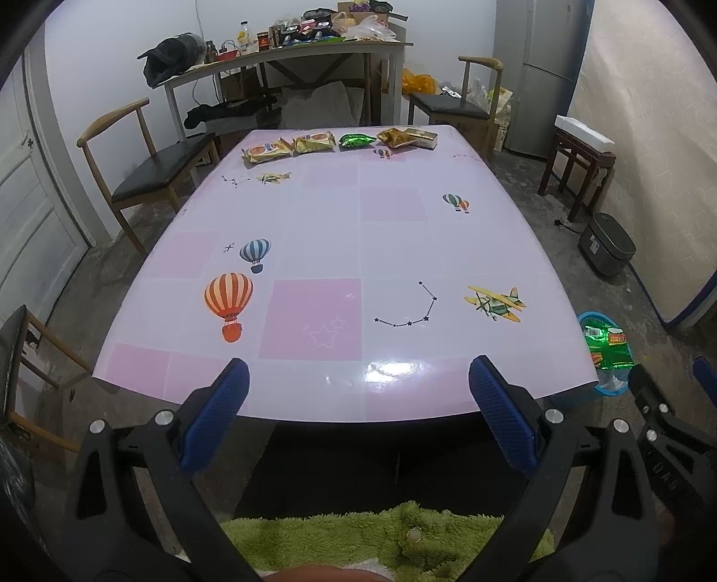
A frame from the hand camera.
How far does the pink table located at (358, 233) sit from the point at (313, 75)?
(1) 455 cm (2) 197 cm (3) 299 cm (4) 130 cm
2
What depth does the camera see the cluttered side table located at (287, 53) at?
(1) 44 cm (2) 79 cm
2
Tell which is farther away: the point at (206, 449) or the point at (572, 223).
(1) the point at (206, 449) (2) the point at (572, 223)
2
i need the depth for the box located at (424, 139)
(1) 37 cm (2) 110 cm (3) 54 cm (4) 77 cm
3
the point at (313, 75) or the pink table located at (358, 233) nearer to camera
(1) the point at (313, 75) (2) the pink table located at (358, 233)
2
I'd like to know which is nearer the camera: the point at (573, 275) or the point at (265, 294).
(1) the point at (265, 294) (2) the point at (573, 275)
1
I want to know how far the point at (487, 173) is from the camera.
(1) 48 cm (2) 27 cm
1
Camera-to-point at (531, 96) range?
(1) 132 cm (2) 33 cm (3) 66 cm
1
